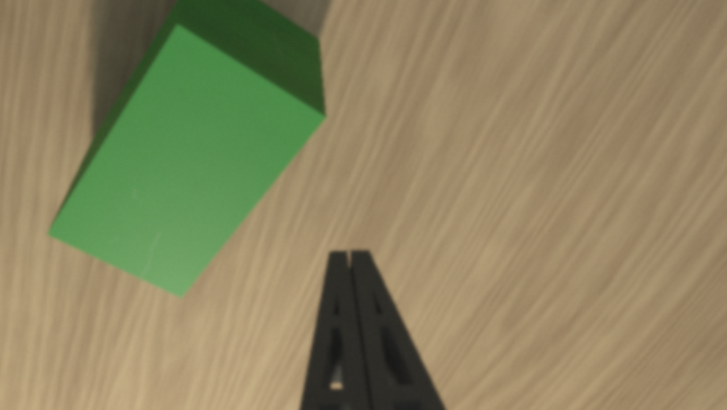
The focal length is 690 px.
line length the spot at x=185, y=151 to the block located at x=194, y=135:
0.2 inches
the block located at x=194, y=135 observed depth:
6.3 inches
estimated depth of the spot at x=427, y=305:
10.3 inches
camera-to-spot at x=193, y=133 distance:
6.2 inches
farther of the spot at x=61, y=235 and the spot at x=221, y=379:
The spot at x=221, y=379
